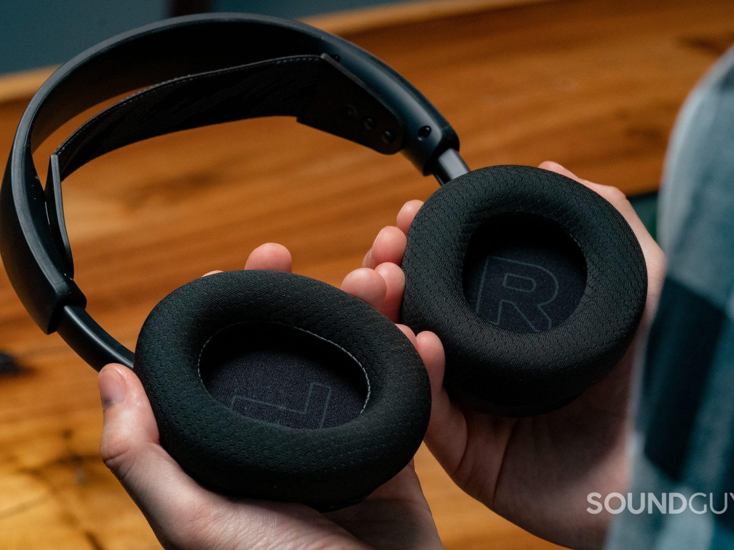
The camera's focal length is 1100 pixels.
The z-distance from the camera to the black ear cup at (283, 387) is 33.4 centimeters.
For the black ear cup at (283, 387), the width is 8.8 centimeters.
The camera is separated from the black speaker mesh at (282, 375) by 33.7 centimeters.
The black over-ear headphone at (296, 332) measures 14.6 centimeters across.
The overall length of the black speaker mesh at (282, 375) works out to 5.2 centimeters.
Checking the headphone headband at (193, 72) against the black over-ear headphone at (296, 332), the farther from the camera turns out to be the headphone headband.
